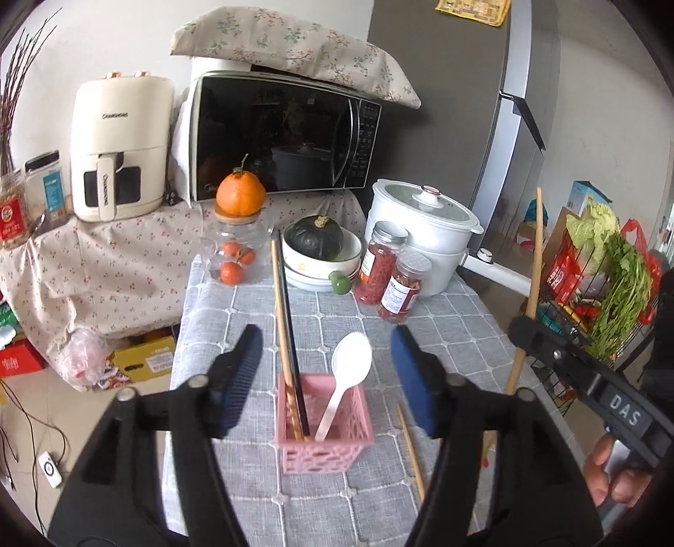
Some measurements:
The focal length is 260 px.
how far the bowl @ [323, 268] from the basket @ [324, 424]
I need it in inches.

Estimated: 10.3 inches.

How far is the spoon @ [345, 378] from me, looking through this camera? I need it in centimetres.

Close to 20.6 centimetres.

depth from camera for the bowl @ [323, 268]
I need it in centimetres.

It's 42.5 centimetres away.

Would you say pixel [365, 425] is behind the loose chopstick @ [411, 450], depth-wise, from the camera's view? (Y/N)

N

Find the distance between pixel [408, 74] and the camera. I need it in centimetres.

Looks like 63.0 centimetres.

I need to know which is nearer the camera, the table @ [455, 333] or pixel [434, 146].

The table @ [455, 333] is nearer.

